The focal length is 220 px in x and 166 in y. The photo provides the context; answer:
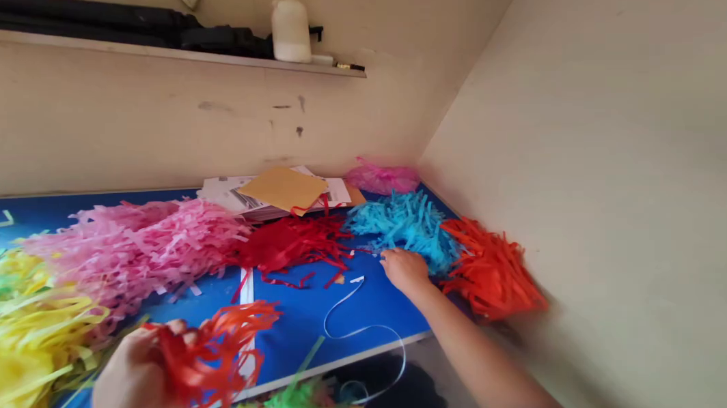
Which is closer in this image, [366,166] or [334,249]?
[334,249]

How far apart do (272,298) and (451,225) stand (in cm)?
50.3

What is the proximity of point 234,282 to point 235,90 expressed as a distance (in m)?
0.51

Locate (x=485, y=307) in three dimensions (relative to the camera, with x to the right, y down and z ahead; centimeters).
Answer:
(23.8, 26.9, 44.3)

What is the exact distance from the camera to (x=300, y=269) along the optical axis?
45.1 centimetres

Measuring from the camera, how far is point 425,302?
37.2cm

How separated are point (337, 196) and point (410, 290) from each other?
357 millimetres

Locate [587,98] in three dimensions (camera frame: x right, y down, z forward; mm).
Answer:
(658, -414, 677)

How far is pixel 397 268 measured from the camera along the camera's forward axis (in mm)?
410

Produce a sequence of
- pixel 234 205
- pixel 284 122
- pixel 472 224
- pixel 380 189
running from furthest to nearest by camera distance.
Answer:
1. pixel 380 189
2. pixel 472 224
3. pixel 284 122
4. pixel 234 205

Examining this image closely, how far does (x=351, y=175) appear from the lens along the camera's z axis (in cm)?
72.4

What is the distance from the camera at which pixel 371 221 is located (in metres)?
0.52

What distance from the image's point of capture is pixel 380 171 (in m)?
0.66

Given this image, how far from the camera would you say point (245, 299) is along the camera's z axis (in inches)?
15.21

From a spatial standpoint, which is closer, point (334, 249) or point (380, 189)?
point (334, 249)

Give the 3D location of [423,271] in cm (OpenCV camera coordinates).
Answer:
(11.2, 16.7, 41.6)

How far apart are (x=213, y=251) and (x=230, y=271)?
6.4 centimetres

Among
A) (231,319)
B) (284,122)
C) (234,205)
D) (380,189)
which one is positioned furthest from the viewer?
(380,189)

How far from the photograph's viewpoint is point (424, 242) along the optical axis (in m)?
0.53

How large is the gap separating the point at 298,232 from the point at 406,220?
0.26 meters

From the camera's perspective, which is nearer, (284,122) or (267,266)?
(267,266)

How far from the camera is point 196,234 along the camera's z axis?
15.47 inches

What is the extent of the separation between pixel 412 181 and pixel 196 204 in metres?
0.59
